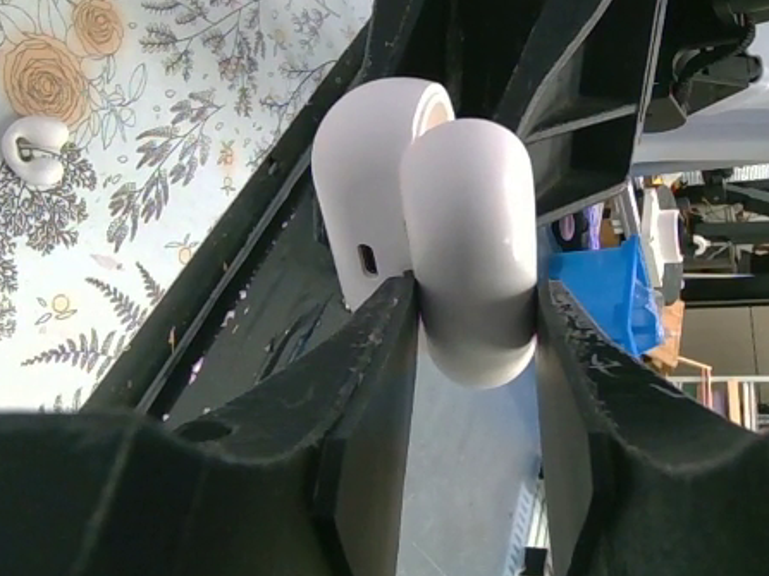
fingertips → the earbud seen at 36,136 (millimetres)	231
